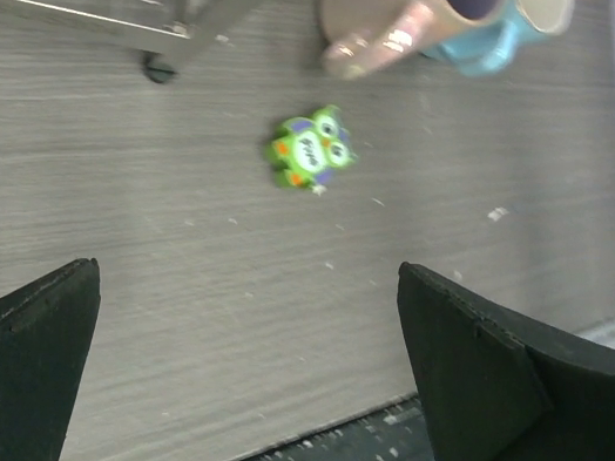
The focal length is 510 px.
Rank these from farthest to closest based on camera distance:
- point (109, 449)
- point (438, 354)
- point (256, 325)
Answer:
point (256, 325) > point (109, 449) > point (438, 354)

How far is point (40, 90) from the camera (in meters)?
0.294

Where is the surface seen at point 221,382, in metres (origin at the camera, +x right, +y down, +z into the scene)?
(-0.063, 0.109, 0.362)

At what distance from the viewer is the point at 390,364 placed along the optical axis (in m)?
0.460

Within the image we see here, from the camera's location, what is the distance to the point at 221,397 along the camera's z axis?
0.362m

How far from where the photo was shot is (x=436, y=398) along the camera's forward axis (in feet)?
0.408

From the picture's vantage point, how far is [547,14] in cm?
41.7

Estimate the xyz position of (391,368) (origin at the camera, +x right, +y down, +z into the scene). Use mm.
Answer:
(72, 122, 460)

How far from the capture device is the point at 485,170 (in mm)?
544

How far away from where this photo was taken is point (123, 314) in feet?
1.058

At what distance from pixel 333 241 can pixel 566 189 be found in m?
0.356

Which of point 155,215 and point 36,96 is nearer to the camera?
point 36,96

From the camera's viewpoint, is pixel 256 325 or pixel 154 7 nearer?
pixel 154 7

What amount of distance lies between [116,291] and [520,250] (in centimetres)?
43.7

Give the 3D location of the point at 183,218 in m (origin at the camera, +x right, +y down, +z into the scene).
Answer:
(-0.087, -0.008, 0.348)

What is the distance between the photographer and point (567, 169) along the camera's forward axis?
0.633 metres

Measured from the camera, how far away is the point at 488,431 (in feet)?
0.321

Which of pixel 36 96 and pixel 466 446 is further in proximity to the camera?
pixel 36 96

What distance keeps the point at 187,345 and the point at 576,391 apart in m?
0.306

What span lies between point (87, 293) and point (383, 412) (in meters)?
0.368

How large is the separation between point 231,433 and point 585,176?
0.534 meters

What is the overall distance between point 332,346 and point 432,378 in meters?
0.302

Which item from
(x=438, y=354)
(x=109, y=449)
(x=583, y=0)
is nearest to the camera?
(x=438, y=354)
